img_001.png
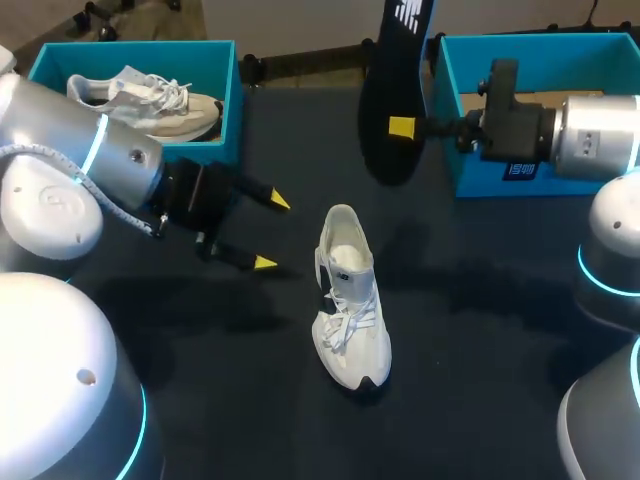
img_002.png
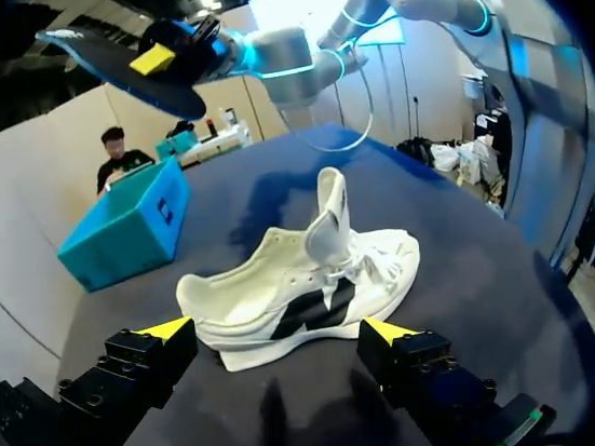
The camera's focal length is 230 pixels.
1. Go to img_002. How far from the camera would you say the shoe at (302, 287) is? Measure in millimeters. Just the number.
193
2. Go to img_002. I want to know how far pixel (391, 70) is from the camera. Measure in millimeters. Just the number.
1791
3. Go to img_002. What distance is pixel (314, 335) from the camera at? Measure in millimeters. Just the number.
229
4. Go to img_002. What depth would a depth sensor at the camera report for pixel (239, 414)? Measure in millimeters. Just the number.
177
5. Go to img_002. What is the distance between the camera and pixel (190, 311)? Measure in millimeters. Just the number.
178
